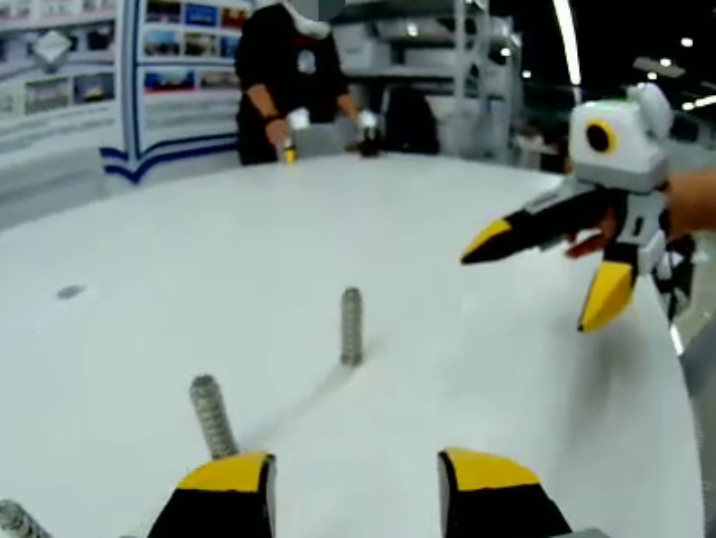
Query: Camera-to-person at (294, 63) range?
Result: around 134.3cm
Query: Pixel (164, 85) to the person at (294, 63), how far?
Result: around 110.6cm
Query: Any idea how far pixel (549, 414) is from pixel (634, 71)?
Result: around 664.2cm
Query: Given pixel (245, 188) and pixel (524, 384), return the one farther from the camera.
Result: pixel (245, 188)
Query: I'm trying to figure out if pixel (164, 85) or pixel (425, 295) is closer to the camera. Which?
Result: pixel (425, 295)
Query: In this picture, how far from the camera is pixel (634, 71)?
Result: around 422.6cm
